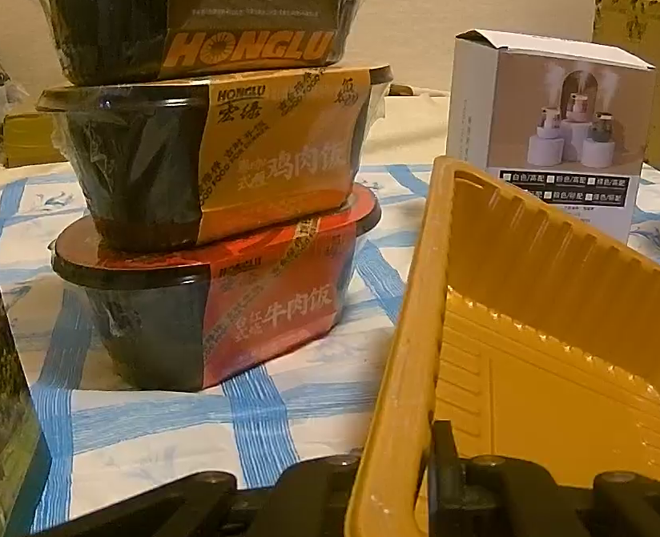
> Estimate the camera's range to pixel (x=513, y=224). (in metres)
0.312 m
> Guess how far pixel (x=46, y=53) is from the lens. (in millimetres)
991 mm
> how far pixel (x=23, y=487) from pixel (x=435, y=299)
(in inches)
7.8 in
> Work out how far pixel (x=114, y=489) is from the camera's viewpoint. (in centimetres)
25.4 cm
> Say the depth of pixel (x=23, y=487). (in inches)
9.0 in
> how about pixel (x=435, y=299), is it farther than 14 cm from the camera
yep
